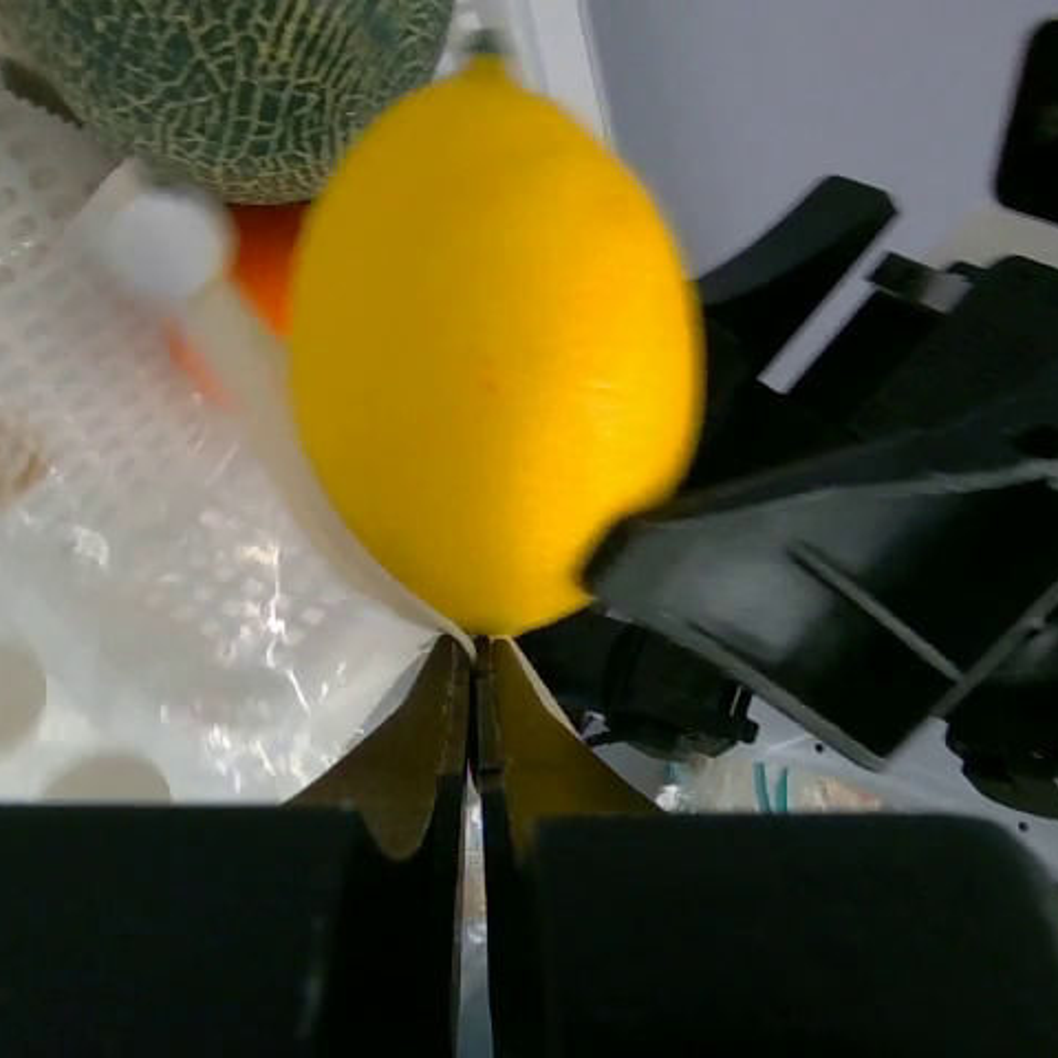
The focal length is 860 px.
If the perforated basket located at column 54, row 594 slid sideways at a constant speed, which way, left or right, would get it out of the photo later?
=> Right
Of the two upright gridlines in a rule-of-thirds overlay, which one, right or left, is closer to the perforated basket located at column 54, row 594?
=> Left
